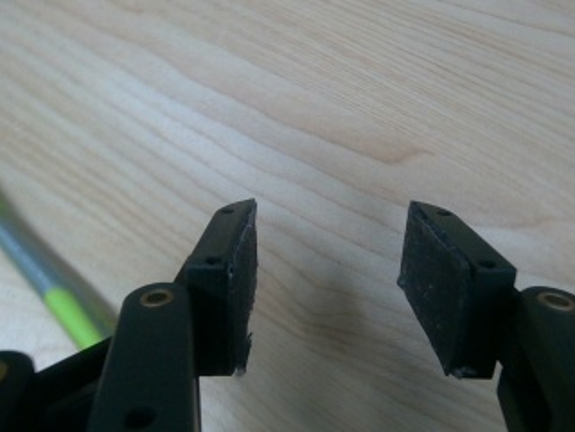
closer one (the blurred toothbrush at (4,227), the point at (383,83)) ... the blurred toothbrush at (4,227)
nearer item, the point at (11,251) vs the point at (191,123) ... the point at (11,251)
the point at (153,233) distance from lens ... 0.134 meters
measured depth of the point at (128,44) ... 0.162 meters
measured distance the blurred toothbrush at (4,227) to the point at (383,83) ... 0.145 meters
